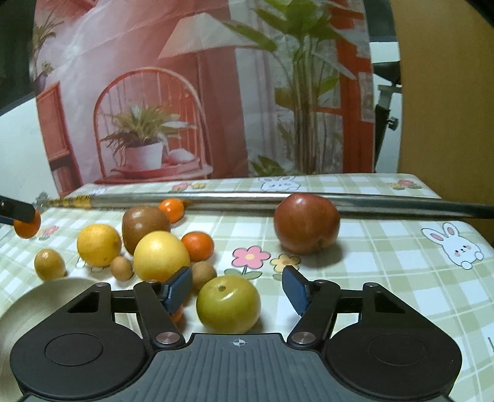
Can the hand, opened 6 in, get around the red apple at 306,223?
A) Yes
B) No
A
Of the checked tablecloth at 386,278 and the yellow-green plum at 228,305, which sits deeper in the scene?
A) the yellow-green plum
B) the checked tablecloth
B
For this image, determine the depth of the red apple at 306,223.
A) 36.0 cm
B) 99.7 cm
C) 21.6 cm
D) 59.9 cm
C
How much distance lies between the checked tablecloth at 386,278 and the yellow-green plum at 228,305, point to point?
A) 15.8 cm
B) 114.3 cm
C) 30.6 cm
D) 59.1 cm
A
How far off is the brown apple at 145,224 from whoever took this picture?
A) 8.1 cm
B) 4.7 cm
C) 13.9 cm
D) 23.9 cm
D
